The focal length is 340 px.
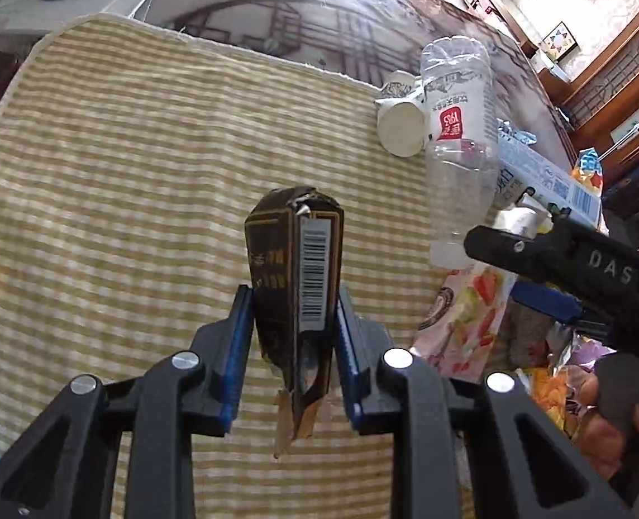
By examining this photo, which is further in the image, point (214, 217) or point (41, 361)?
point (214, 217)

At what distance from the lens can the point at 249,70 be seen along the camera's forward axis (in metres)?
0.251

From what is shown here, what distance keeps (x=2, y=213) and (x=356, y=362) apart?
21.9 centimetres

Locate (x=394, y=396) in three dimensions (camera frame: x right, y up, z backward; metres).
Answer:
(0.018, -0.032, -0.075)

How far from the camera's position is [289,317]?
0.326ft

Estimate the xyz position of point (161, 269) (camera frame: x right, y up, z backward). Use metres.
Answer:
(-0.088, -0.008, -0.180)

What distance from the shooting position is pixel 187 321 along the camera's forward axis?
177 mm

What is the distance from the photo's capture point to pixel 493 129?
208 millimetres

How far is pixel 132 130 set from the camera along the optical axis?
197 mm

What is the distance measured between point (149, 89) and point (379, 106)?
0.184m

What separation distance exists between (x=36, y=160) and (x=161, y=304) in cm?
13.3

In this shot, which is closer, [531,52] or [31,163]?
[31,163]

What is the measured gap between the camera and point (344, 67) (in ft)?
0.983

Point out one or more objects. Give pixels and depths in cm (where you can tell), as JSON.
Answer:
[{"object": "paper cup", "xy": [402, 120], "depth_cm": 25.0}, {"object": "dark brown carton", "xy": [296, 271], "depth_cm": 9.9}, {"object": "pouch", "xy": [469, 316], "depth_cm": 18.3}, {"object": "striped mat", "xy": [117, 193], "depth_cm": 18.2}, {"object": "clear plastic bottle", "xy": [455, 137]}]

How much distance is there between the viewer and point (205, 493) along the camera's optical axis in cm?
14.7

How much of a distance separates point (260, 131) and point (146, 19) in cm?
17.6

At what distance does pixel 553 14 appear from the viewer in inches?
76.83
